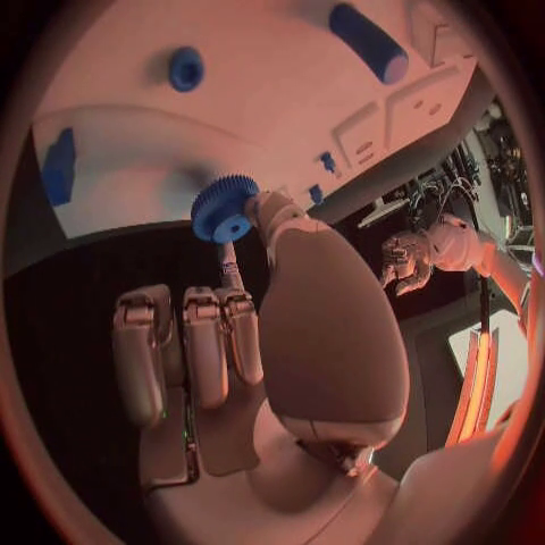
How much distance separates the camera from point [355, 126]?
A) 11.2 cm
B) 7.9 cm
A) 11.2 cm
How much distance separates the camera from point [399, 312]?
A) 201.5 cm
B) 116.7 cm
A) 201.5 cm
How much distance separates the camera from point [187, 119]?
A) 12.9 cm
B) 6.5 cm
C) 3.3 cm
B) 6.5 cm
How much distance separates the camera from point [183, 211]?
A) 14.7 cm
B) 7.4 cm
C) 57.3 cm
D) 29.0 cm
A) 14.7 cm
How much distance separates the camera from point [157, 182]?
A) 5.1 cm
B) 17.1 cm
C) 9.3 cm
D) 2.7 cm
C) 9.3 cm
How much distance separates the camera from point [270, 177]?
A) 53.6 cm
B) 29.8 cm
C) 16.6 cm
C) 16.6 cm
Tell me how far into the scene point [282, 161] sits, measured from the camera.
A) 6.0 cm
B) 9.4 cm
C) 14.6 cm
C) 14.6 cm
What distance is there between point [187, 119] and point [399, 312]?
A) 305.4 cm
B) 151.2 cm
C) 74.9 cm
A) 305.4 cm
